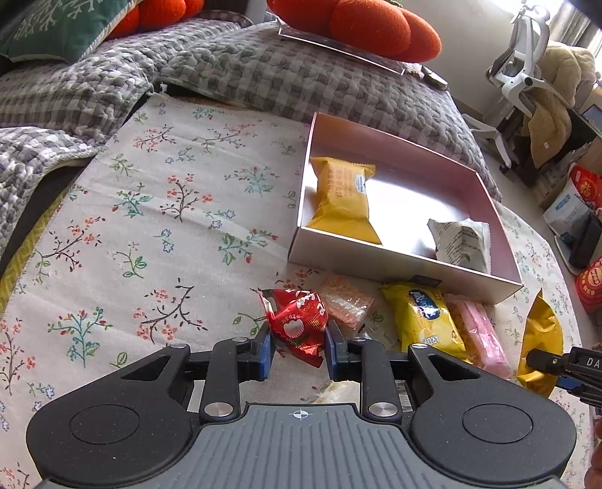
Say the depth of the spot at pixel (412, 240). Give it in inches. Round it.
Depth: 11 in.

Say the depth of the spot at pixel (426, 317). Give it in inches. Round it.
Depth: 8 in.

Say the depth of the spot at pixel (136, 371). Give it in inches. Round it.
Depth: 3 in.

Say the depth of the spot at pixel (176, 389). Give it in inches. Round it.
Depth: 3 in.

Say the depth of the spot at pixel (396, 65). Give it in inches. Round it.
Depth: 16 in.

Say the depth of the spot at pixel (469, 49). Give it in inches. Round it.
Depth: 55 in.

